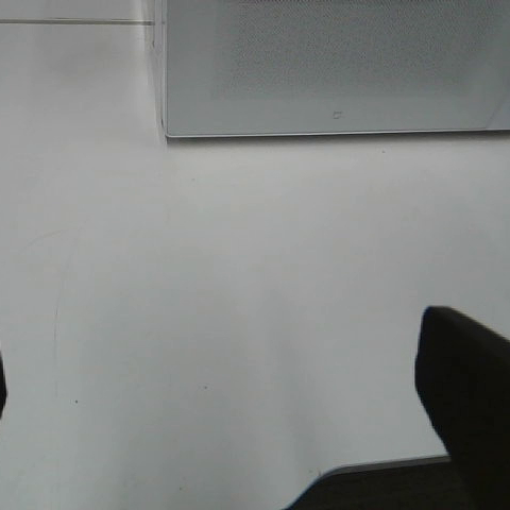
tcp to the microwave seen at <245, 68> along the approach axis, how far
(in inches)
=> 15.4 inches from the fingertips.
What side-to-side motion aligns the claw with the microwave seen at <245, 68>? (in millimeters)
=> For the microwave seen at <245, 68>: 36 millimeters right.
